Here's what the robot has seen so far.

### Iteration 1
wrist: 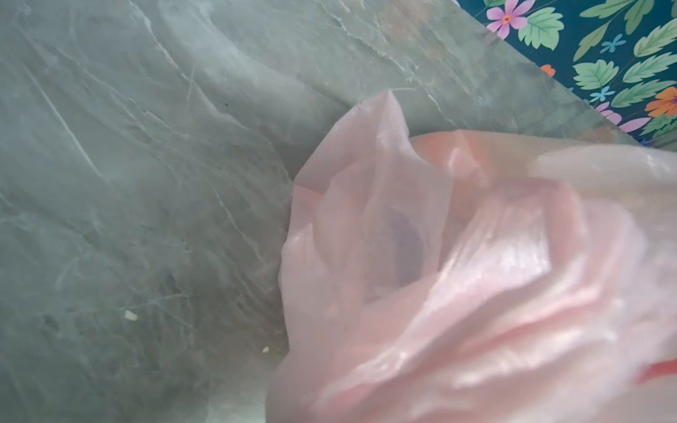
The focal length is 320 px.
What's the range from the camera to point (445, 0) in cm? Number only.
42.1

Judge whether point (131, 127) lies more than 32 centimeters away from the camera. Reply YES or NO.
NO


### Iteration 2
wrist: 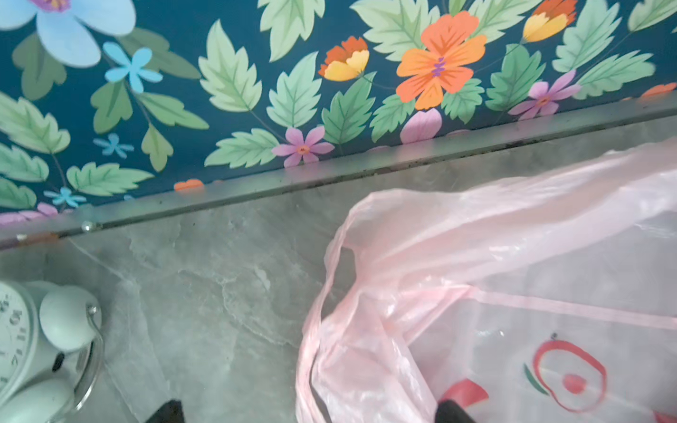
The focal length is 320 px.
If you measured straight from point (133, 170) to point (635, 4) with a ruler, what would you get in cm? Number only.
45.3

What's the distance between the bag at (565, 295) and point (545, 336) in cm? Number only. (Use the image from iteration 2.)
3.8

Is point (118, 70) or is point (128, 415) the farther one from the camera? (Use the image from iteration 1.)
point (118, 70)

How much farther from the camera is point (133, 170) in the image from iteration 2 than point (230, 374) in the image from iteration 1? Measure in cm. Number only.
14.9

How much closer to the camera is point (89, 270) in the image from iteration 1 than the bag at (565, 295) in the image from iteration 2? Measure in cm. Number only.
13.8

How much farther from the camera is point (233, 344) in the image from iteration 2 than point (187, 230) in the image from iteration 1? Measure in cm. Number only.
9.2

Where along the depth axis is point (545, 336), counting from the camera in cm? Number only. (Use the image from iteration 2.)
26.3

